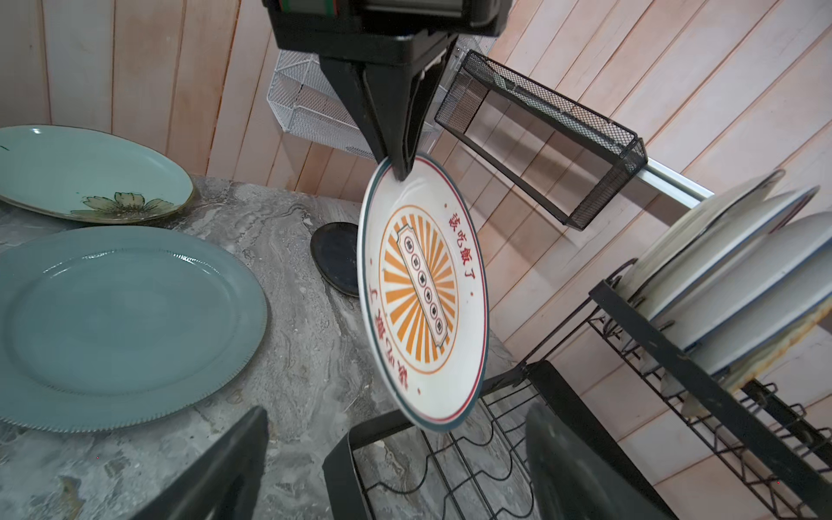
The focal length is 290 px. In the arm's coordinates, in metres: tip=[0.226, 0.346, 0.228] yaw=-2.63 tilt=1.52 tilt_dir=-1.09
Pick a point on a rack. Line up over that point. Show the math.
Rack: at (457, 473)
Going straight down, the gripper lands: below the image
Error right in the image ≈ 0.201 m
Error up in the image ≈ 0.114 m
Image right, in the arm's axes = (cos(yaw), sin(yaw)) = (cos(-2.63), sin(-2.63)) = (-0.872, -0.490)
Image up, in the arm's axes = (-sin(yaw), cos(yaw)) = (0.490, -0.872)
Move = error right × image right + error up × image up = 0.201 × (-0.872, -0.490) + 0.114 × (0.490, -0.872) = (-0.119, -0.198) m
Target = tip + move = (0.226, 0.346) + (-0.119, -0.198) = (0.107, 0.148) m
Distance to move = √((-0.119)² + (-0.198)²) = 0.231 m
Lined up before moving (within 0.02 m)? 0.231 ≥ 0.02, so no
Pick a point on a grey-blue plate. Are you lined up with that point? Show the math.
Grey-blue plate: at (134, 311)
Going straight down, the gripper lands: below the image
Error right in the image ≈ -0.179 m
Error up in the image ≈ 0.172 m
Image right, in the arm's axes = (cos(yaw), sin(yaw)) = (cos(-2.63), sin(-2.63)) = (-0.872, -0.490)
Image up, in the arm's axes = (-sin(yaw), cos(yaw)) = (0.490, -0.872)
Move = error right × image right + error up × image up = -0.179 × (-0.872, -0.490) + 0.172 × (0.490, -0.872) = (0.240, -0.062) m
Target = tip + move = (0.226, 0.346) + (0.240, -0.062) = (0.466, 0.284) m
Distance to move = √(0.240² + (-0.062)²) = 0.248 m
Lined up (within 0.02 m)? 0.248 ≥ 0.02, so no
